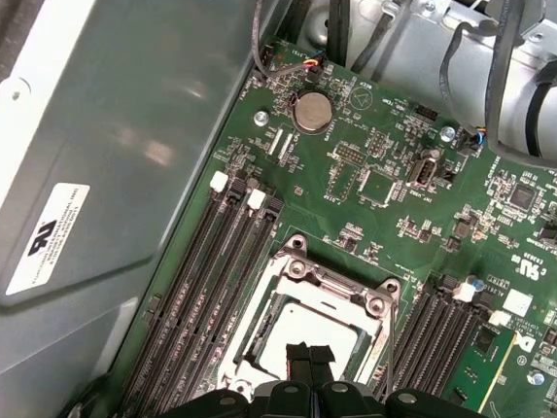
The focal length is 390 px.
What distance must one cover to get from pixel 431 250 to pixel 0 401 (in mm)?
194

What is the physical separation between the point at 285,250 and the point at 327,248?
2.3cm

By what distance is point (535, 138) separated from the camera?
206 millimetres

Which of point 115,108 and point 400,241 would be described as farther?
point 400,241

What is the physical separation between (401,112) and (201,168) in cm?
11.2

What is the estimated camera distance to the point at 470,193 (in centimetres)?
20.5

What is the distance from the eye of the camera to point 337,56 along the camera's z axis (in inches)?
8.55

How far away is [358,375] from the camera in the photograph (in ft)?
0.668

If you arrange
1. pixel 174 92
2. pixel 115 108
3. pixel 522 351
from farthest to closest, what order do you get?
pixel 522 351 > pixel 174 92 > pixel 115 108

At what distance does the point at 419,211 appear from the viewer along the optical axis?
0.675ft

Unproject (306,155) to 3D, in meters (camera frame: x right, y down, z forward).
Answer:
(0.015, -0.029, 0.207)

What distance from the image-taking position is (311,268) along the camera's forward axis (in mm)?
201

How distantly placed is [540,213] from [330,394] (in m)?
0.170

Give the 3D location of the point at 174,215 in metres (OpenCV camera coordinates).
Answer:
(-0.054, 0.003, 0.202)

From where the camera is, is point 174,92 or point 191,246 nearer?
point 174,92

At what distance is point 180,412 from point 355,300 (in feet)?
0.409

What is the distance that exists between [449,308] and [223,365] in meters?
0.124

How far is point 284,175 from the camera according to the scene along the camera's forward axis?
20.7cm

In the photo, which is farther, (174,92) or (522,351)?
(522,351)

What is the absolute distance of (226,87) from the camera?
0.627 feet

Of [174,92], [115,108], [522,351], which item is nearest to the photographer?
[115,108]

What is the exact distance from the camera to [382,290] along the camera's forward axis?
0.672 ft

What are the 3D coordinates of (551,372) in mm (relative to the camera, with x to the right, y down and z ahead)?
(149, 89, 204)
